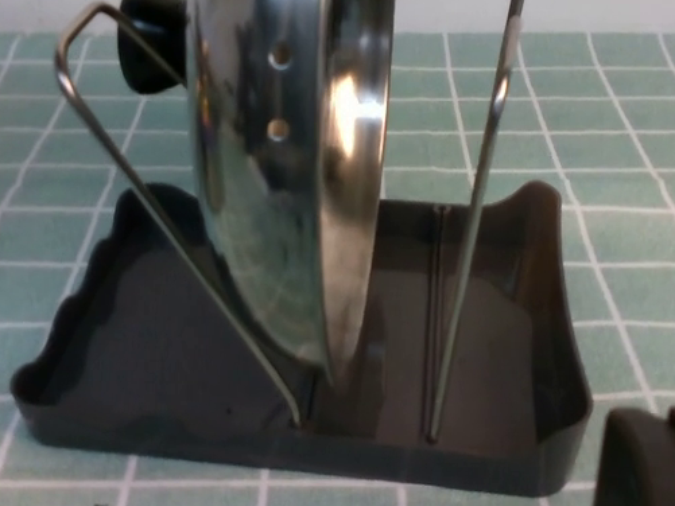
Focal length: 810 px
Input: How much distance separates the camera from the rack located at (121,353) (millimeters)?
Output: 363
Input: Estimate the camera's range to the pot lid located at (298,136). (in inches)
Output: 7.8
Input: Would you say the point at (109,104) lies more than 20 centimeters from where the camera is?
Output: Yes.
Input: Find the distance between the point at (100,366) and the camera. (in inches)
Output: 14.0
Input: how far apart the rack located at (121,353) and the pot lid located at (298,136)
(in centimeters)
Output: 19.9
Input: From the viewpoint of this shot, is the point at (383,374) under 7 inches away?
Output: No.
